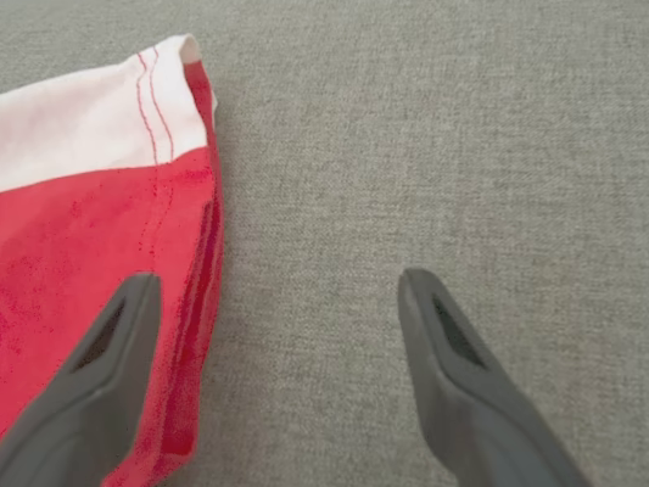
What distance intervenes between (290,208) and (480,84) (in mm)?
68

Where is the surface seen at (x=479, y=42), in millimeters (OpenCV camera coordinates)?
(49, -63, 192)

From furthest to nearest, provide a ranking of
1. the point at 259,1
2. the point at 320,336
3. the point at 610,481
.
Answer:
the point at 259,1 > the point at 320,336 > the point at 610,481

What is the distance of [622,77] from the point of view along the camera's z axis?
0.170 metres

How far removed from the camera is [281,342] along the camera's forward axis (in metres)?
0.145

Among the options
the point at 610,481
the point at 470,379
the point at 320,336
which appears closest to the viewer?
the point at 470,379

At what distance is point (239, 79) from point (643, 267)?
5.44 inches

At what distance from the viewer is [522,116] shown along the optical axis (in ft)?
0.555

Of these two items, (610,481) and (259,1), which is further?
(259,1)

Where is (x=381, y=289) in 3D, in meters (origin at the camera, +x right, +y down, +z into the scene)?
(0.014, 0.011, 0.147)

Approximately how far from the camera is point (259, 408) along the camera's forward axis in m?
0.137

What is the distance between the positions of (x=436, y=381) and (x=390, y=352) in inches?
1.99

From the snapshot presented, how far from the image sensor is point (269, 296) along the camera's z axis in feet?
0.502

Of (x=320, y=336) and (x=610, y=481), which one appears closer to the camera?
(x=610, y=481)

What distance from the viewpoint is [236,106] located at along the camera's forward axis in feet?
0.654

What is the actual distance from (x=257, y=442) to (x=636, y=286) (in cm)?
9.1

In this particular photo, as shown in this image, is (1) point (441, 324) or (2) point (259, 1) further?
(2) point (259, 1)

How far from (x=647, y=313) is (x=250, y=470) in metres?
0.092

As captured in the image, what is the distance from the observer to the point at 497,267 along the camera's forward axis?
0.144 meters

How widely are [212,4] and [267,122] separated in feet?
0.265

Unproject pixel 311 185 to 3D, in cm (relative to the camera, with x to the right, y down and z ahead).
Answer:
(-0.4, -1.6, 17.1)

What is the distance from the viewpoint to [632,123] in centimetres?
16.0

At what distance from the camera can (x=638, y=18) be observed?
182 millimetres
